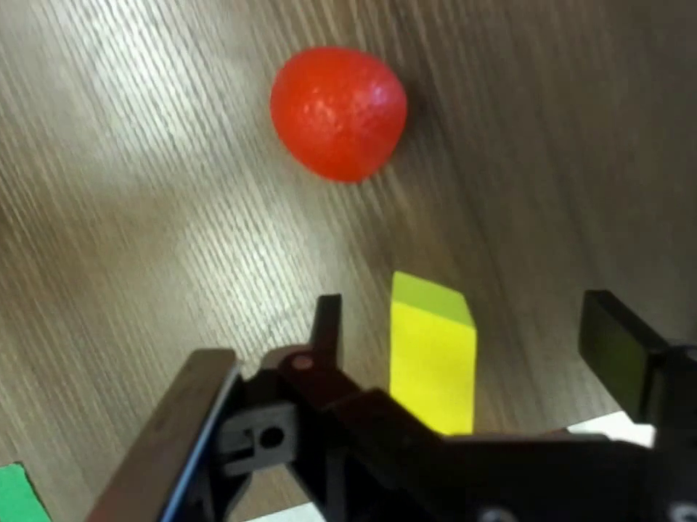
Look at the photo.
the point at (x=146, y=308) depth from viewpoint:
22 cm
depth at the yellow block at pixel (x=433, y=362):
20 cm
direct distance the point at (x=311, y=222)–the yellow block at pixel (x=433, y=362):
7 cm
